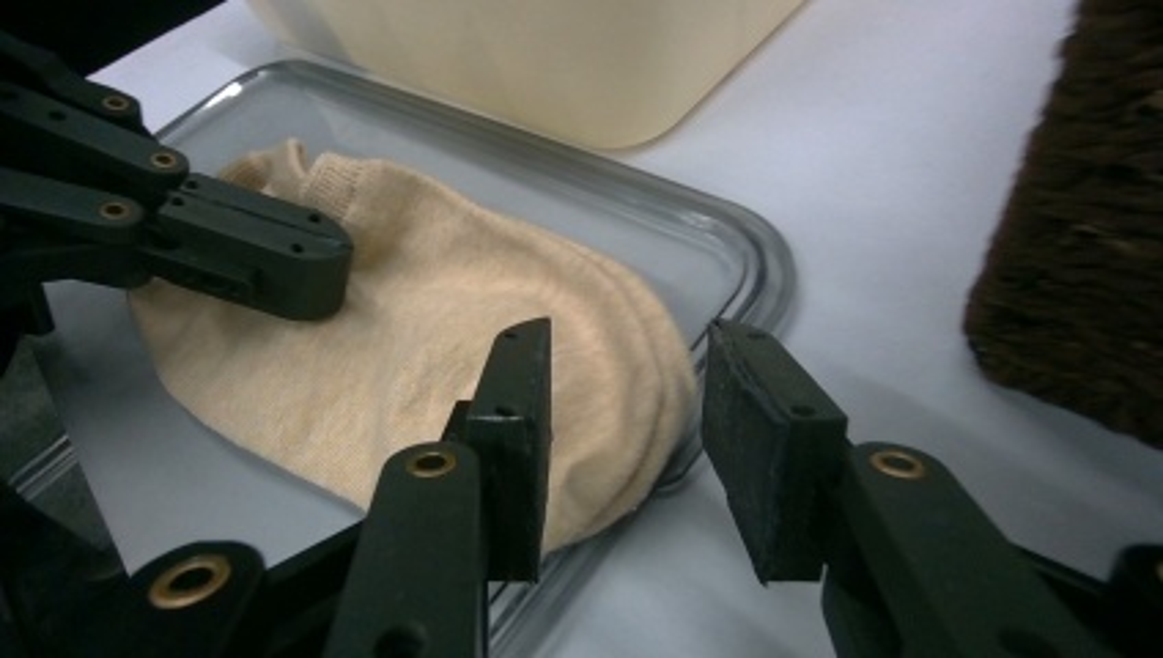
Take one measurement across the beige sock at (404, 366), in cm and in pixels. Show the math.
Real size: about 7.4 cm
Edge pixels: (345, 498), (478, 206)
Apparent size = sqrt((478 - 345)^2 + (498 - 206)^2) = 321 px
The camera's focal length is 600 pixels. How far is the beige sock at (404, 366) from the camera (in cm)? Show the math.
Distance from the camera = focal length * real size / apparent size = 600 * 7.4 / 321 = 13.8 cm
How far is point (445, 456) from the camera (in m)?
0.07
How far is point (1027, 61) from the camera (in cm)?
17.7
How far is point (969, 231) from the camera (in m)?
0.15
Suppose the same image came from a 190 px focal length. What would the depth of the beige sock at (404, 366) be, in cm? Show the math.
Distance from the camera = focal length * real size / apparent size = 190 * 7.4 / 321 = 4.4 cm
